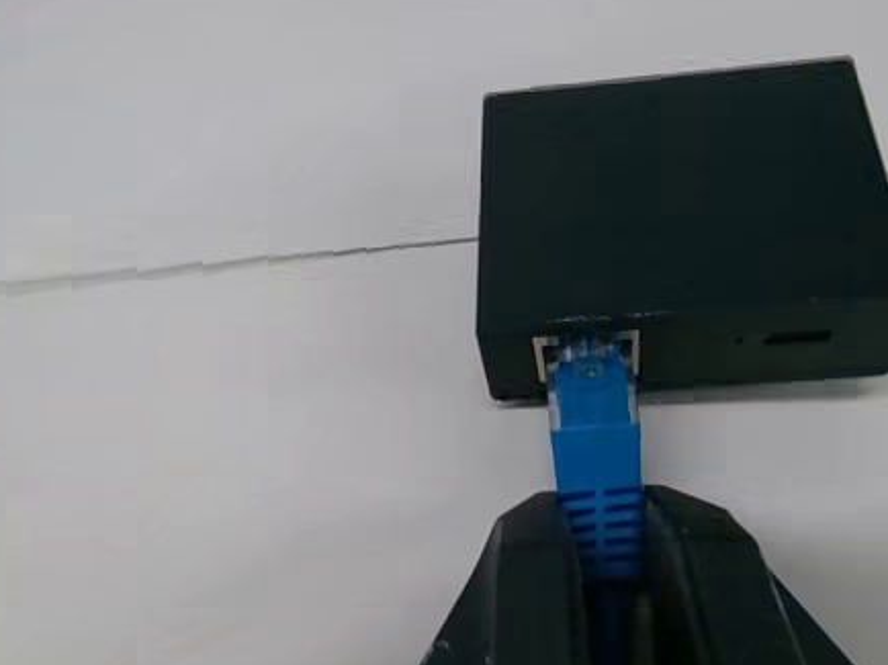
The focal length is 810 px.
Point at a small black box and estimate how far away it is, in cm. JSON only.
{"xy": [708, 213], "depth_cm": 10.3}
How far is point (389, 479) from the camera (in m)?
0.114
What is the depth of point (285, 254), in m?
0.143
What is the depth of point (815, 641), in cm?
6.7
